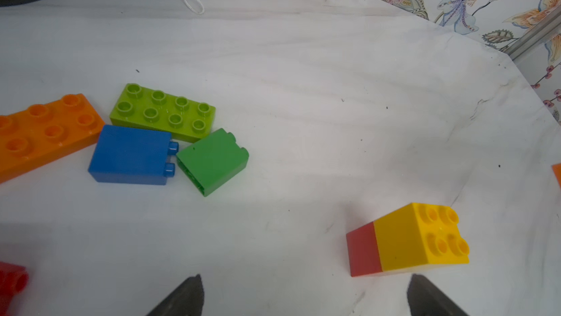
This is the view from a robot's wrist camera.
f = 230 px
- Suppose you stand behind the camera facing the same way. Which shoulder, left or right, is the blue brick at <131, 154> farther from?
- Right.
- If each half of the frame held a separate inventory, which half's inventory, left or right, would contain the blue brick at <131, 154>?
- Left.
